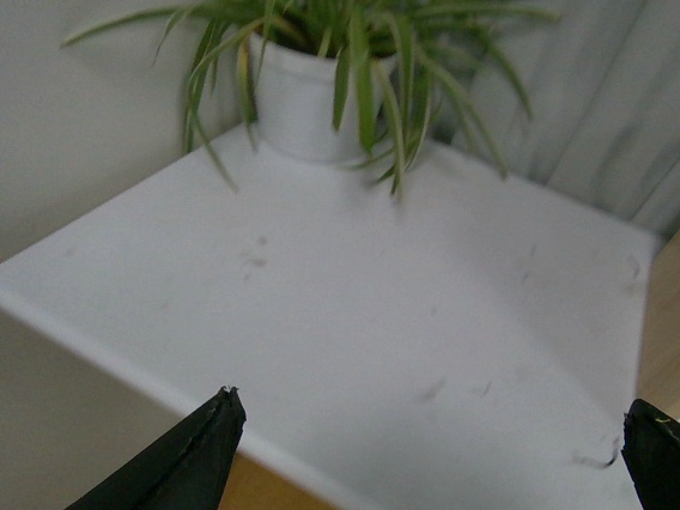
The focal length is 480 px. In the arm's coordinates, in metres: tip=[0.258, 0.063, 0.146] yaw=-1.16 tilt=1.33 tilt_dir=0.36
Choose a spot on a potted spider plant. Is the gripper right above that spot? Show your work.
Potted spider plant: pixel (357, 41)
Where the gripper would land: below the picture
Gap right in the picture ≈ -0.022 m
Gap up in the picture ≈ 0.417 m
Picture right, in the arm's axes = (cos(yaw), sin(yaw)) = (cos(-1.16), sin(-1.16)) = (0.399, -0.917)
Picture up, in the arm's axes = (-sin(yaw), cos(yaw)) = (0.917, 0.399)
Move = gap right × picture right + gap up × picture up = -0.022 × (0.399, -0.917) + 0.417 × (0.917, 0.399) = (0.374, 0.187) m
Target = tip + move = (0.258, 0.063) + (0.374, 0.187) = (0.632, 0.250) m
Distance to move = √(0.374² + 0.187²) = 0.418 m
Lined up (within 0.02 m)? 0.418 ≥ 0.02, so no
